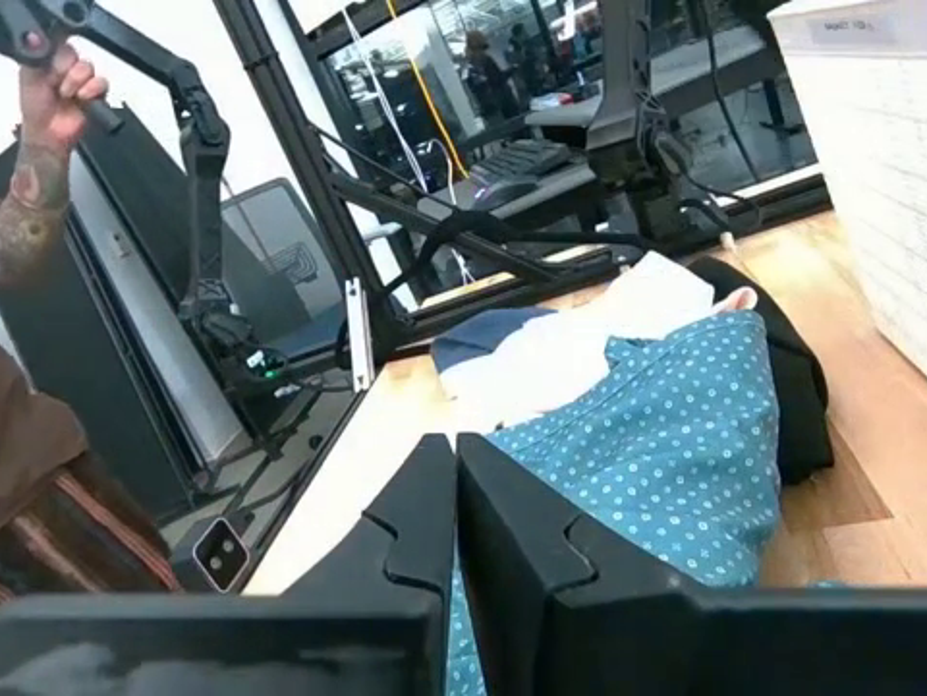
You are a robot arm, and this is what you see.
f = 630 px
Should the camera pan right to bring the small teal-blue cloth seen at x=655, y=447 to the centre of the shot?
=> Yes
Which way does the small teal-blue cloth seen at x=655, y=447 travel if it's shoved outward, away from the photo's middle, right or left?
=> Right
